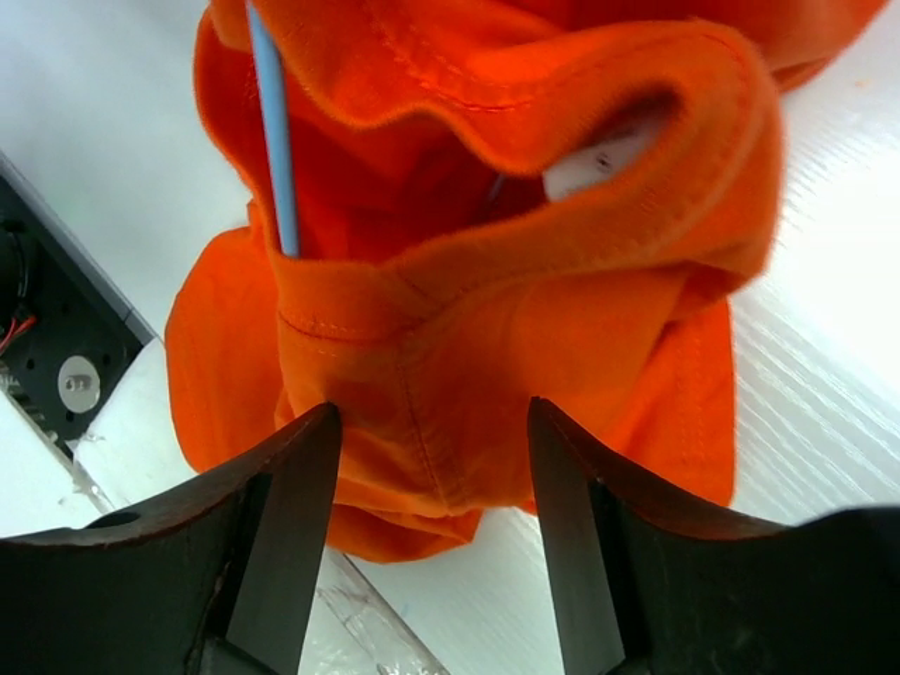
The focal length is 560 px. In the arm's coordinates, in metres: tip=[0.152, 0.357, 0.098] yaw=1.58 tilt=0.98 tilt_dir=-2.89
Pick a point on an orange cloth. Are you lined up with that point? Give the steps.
Orange cloth: at (432, 308)
Where the gripper would land if lowered vertically: (433, 413)
Error right in the picture ~ 0.011 m
Error up in the picture ~ 0.025 m
Picture right, in the arm's axes = (cos(yaw), sin(yaw)) = (cos(1.58), sin(1.58)) = (-0.009, 1.000)
Picture up, in the arm's axes = (-sin(yaw), cos(yaw)) = (-1.000, -0.009)
Move = error right * picture right + error up * picture up = 0.011 * (-0.009, 1.000) + 0.025 * (-1.000, -0.009) = (-0.025, 0.011) m
New position = tip + move = (0.152, 0.357) + (-0.025, 0.011) = (0.127, 0.368) m
Distance to move = sqrt((-0.025)**2 + 0.011**2) = 0.027 m
Lined up (within 0.02 m)? 0.027 >= 0.02, so no
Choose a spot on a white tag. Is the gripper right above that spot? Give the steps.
White tag: at (595, 165)
Where the gripper would land if lowered vertically: (433, 413)
Error right in the picture ~ 0.047 m
Error up in the picture ~ 0.048 m
Picture right, in the arm's axes = (cos(yaw), sin(yaw)) = (cos(1.58), sin(1.58)) = (-0.009, 1.000)
Picture up, in the arm's axes = (-sin(yaw), cos(yaw)) = (-1.000, -0.009)
Move = error right * picture right + error up * picture up = 0.047 * (-0.009, 1.000) + 0.048 * (-1.000, -0.009) = (-0.048, 0.047) m
New position = tip + move = (0.152, 0.357) + (-0.048, 0.047) = (0.104, 0.404) m
Distance to move = sqrt((-0.048)**2 + 0.047**2) = 0.067 m
Lined up (within 0.02 m)? 0.067 >= 0.02, so no
